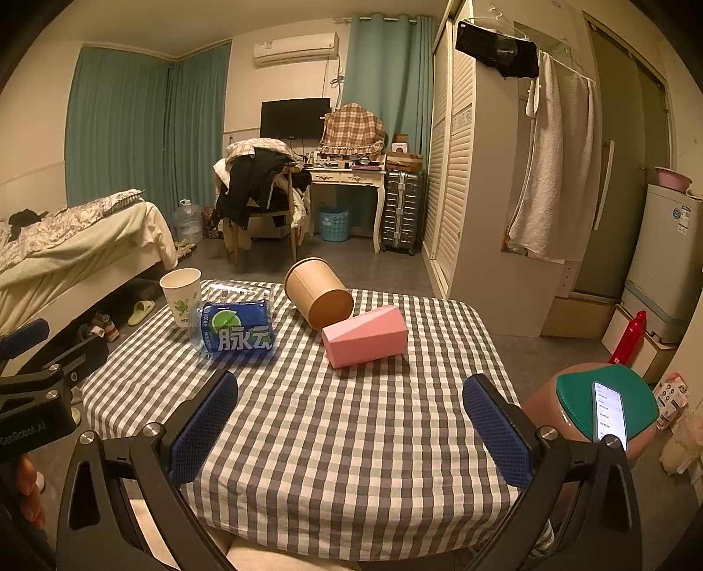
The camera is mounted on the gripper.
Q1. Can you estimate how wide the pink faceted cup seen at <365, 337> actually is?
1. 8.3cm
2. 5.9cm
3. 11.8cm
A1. 2

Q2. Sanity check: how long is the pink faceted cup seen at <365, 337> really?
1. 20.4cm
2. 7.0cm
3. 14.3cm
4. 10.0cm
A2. 4

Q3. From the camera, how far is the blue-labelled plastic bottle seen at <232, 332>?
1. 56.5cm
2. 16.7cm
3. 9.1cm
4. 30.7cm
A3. 4

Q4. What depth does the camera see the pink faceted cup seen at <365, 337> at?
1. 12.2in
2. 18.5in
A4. 1

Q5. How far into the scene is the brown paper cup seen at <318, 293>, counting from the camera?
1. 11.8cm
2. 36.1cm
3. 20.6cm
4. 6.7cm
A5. 2

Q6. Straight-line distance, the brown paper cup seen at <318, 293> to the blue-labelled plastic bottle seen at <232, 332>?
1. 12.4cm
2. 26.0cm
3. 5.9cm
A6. 1

